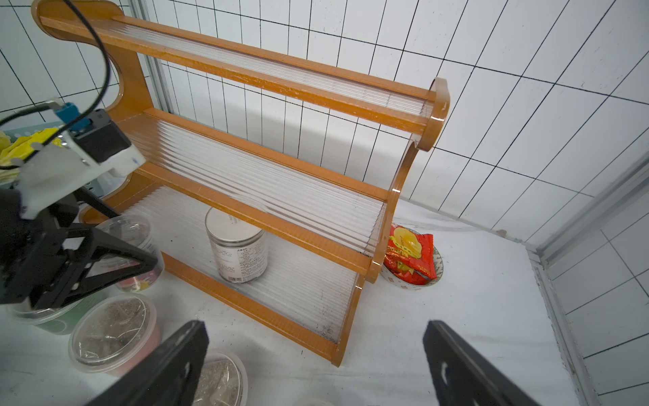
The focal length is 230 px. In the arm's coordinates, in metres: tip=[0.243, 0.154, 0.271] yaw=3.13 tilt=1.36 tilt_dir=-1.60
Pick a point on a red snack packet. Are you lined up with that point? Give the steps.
Red snack packet: at (411, 255)
Going straight down, the gripper lands: below the image
Gap right in the image ≈ 0.186 m
Gap up in the image ≈ 0.212 m
Image right, in the arm's axes = (cos(yaw), sin(yaw)) = (cos(3.13), sin(3.13)) = (-1.000, 0.012)
Image up, in the arm's axes = (-sin(yaw), cos(yaw)) = (-0.012, -1.000)
Move = gap right × image right + gap up × image up = 0.186 × (-1.000, 0.012) + 0.212 × (-0.012, -1.000) = (-0.189, -0.210) m
Target = tip + move = (0.243, 0.154) + (-0.189, -0.210) = (0.054, -0.056) m
Length of the move = √((-0.189)² + (-0.210)²) = 0.283 m
Lined up (within 0.02 m)? 0.283 ≥ 0.02, so no
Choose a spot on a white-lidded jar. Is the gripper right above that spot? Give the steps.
White-lidded jar: at (239, 247)
Going straight down, the gripper lands: below the image
Gap right in the image ≈ -0.089 m
Gap up in the image ≈ 0.163 m
Image right, in the arm's axes = (cos(yaw), sin(yaw)) = (cos(3.13), sin(3.13)) = (-1.000, 0.012)
Image up, in the arm's axes = (-sin(yaw), cos(yaw)) = (-0.012, -1.000)
Move = gap right × image right + gap up × image up = -0.089 × (-1.000, 0.012) + 0.163 × (-0.012, -1.000) = (0.087, -0.164) m
Target = tip + move = (0.243, 0.154) + (0.087, -0.164) = (0.330, -0.010) m
Length of the move = √(0.087² + (-0.164)²) = 0.186 m
Lined up (within 0.02 m)? 0.186 ≥ 0.02, so no
